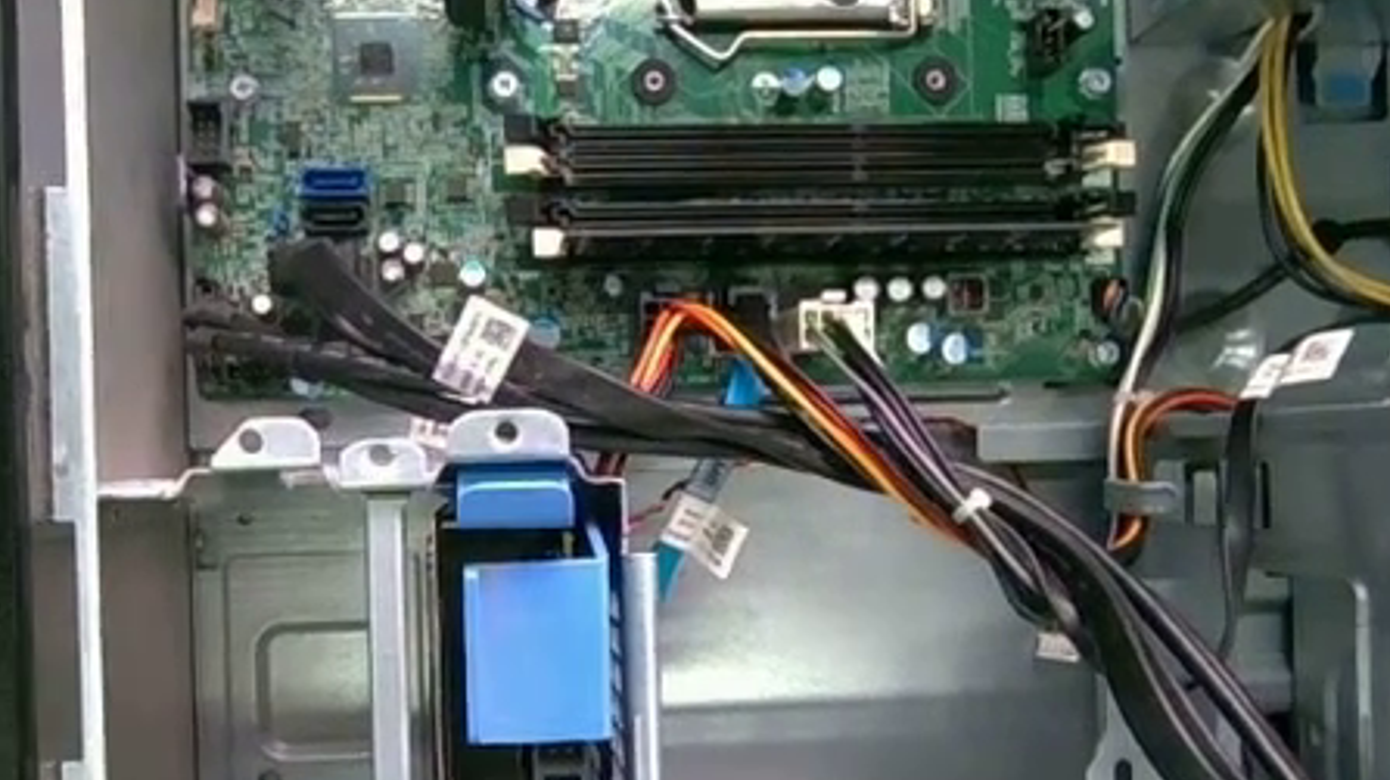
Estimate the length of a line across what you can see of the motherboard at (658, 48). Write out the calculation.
Actual span ~ 24.3 cm
Edge pixels: (188, 48), (1114, 48)
Span in the image = 1114 - 188 = 926 px
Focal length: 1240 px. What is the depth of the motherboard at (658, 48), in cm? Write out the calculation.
Depth = focal length * actual span / span in the image = 1240 * 24.3 / 926 = 32.5 cm
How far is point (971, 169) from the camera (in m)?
0.31
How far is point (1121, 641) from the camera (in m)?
0.24
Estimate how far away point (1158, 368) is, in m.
0.33
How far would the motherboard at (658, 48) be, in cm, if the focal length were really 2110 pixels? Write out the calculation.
Depth = focal length * actual span / span in the image = 2110 * 24.3 / 926 = 55.4 cm
